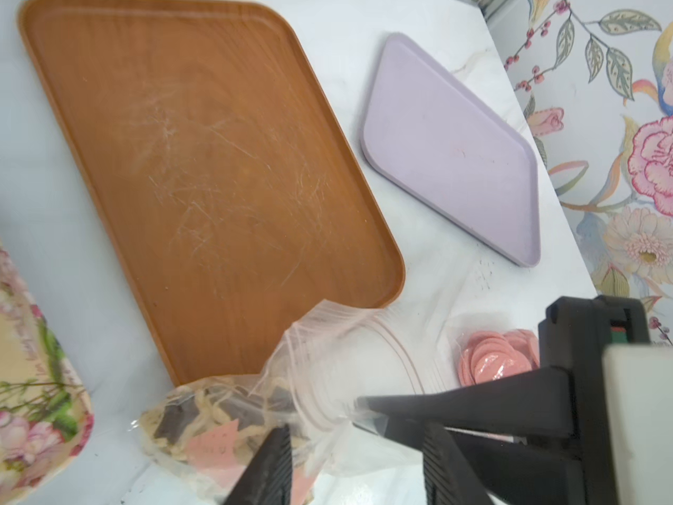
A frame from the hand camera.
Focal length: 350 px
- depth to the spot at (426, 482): 0.096 meters
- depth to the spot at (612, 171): 0.580 meters
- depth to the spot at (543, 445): 0.110 meters
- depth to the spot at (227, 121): 0.311 meters
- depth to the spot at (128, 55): 0.285 meters
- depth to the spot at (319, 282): 0.312 meters
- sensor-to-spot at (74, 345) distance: 0.224 meters
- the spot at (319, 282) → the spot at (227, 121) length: 0.152 meters
